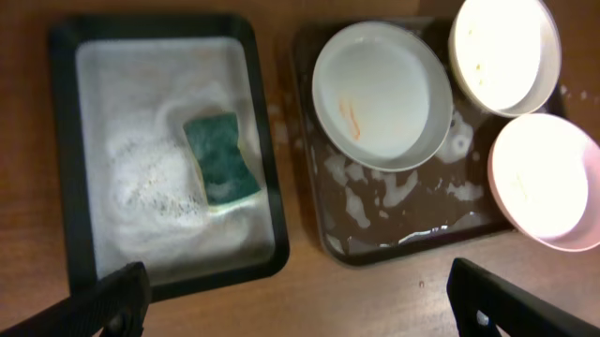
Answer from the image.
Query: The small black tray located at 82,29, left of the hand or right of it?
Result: left
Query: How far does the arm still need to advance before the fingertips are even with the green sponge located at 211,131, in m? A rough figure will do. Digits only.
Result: 0.21
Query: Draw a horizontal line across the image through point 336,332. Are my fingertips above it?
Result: yes
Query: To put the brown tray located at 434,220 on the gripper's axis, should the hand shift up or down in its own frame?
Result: down
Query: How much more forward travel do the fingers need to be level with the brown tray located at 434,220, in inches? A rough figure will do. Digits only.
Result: 10
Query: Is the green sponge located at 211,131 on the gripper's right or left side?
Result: left
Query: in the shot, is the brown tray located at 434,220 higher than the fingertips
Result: yes
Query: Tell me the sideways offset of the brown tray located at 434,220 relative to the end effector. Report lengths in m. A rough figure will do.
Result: 0.17 right
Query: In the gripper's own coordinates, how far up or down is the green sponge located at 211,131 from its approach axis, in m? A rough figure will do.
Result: 0.03 down
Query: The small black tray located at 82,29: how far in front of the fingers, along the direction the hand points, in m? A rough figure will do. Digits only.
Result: 0.25
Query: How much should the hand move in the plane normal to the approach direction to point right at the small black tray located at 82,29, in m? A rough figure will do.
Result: 0.21 left, 0.07 up
